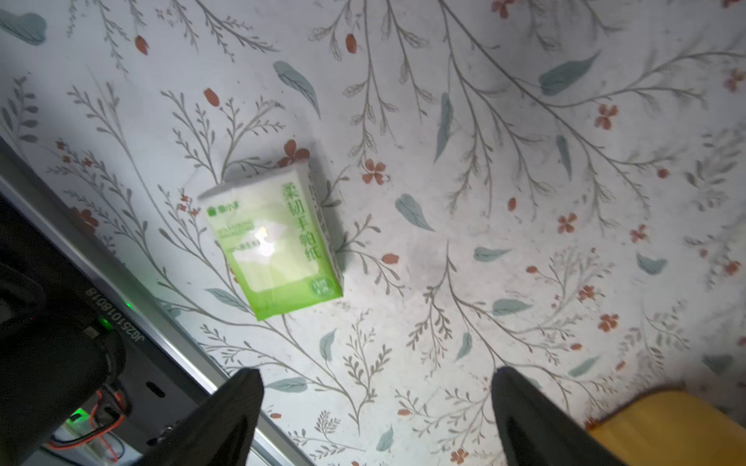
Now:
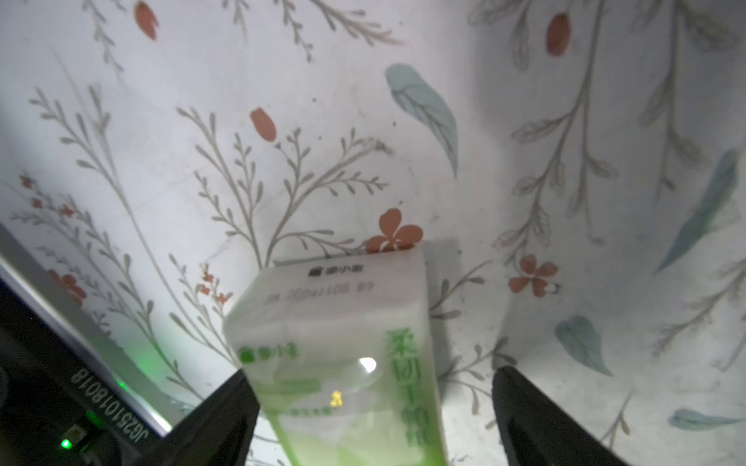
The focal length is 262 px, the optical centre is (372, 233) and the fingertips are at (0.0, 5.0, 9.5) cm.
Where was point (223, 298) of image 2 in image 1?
[195, 212]
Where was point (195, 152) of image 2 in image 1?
[173, 117]
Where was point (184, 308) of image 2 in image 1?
[169, 224]
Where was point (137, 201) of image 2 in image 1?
[136, 150]
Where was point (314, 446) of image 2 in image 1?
[256, 270]
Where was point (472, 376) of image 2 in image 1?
[358, 245]
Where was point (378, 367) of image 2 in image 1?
[281, 207]
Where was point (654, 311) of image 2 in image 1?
[441, 185]
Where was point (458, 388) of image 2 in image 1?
[352, 255]
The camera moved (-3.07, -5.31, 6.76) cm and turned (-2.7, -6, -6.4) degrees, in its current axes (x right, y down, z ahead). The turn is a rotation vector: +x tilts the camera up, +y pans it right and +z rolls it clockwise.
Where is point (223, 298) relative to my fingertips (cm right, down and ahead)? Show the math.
Same point in image 1: (195, 212)
Lens distortion: small
With the camera's turn undone = (195, 212) rotated by (2.7, 6, 6.4) degrees = (235, 184)
Shift in y = 184 − 298 = -114 px
Pixels from centre = 184 − 233 = -49 px
Depth = (focal length × move down − pixels from centre × move ahead) ÷ shift = (262 × (-5.31) − (-49) × 6.76) ÷ (-114) = (-1391.22 − (-331.24)) ÷ (-114) = -1059.98 ÷ (-114) = 9.3 cm
Right of the camera = (x − centre x) × depth ÷ focal length = (223 − 372) × 9.3 ÷ 262 = -5.3 cm
Down from the camera = (y − centre y) × depth ÷ focal length = (298 − 233) × 9.3 ÷ 262 = 2.3 cm
Offset = (right, down, depth) − fingertips = (-5.3, 2.3, 9.3) − (0.0, 5.0, 9.5) = (-5.3, -2.7, -0.2) cm
Would closing now pinch that exact spot? no
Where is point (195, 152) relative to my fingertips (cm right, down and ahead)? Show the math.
Same point in image 1: (173, 117)
Lens distortion: small, but non-square pixels can throw off triangulation
Depth by eye ≈ 8.0 cm
Right of the camera ≈ -5.4 cm
Down from the camera ≈ -2.3 cm
Offset = (right, down, depth) − fingertips = (-5.4, -2.3, 8.0) − (0.0, 5.0, 9.5) = (-5.4, -7.3, -1.5) cm
Would closing now pinch that exact spot? no
